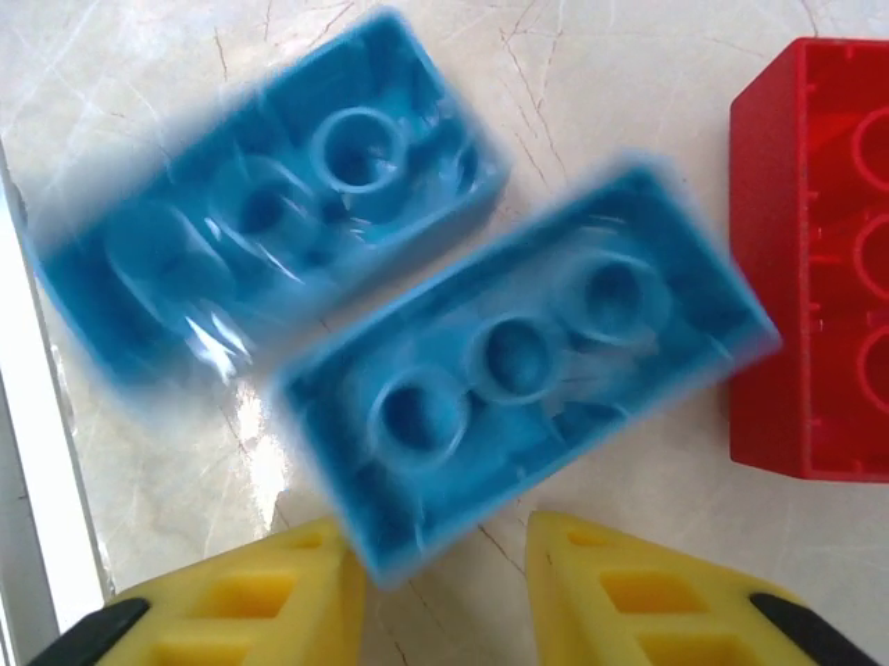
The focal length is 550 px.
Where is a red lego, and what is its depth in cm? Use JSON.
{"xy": [810, 124], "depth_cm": 8.0}
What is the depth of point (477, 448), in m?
0.076
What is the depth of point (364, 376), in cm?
7.8
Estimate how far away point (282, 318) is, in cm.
9.1
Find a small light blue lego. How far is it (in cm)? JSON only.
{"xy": [603, 311], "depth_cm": 7.8}
